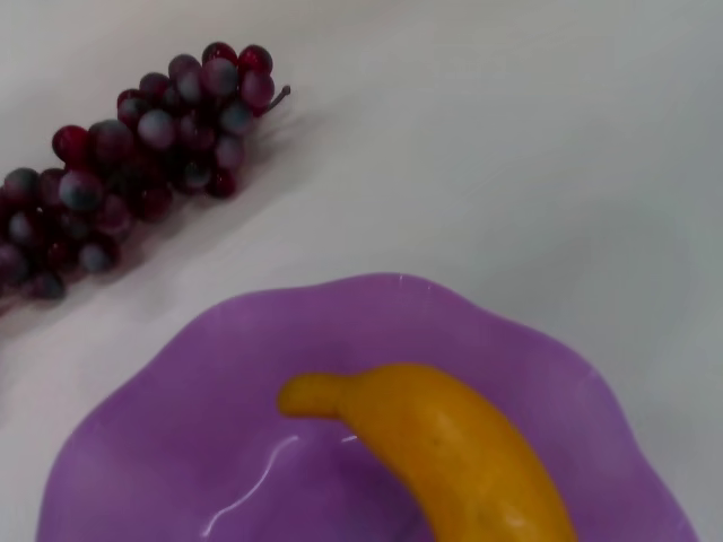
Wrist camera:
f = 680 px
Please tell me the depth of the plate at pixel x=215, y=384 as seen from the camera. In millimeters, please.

around 273 mm

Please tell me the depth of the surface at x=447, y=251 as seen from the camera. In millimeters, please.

around 337 mm

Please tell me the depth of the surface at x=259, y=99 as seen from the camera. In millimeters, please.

around 334 mm

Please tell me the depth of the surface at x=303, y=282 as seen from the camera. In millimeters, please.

around 331 mm

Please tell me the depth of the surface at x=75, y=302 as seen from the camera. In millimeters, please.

around 329 mm

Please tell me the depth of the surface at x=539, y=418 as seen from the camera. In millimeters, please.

around 254 mm

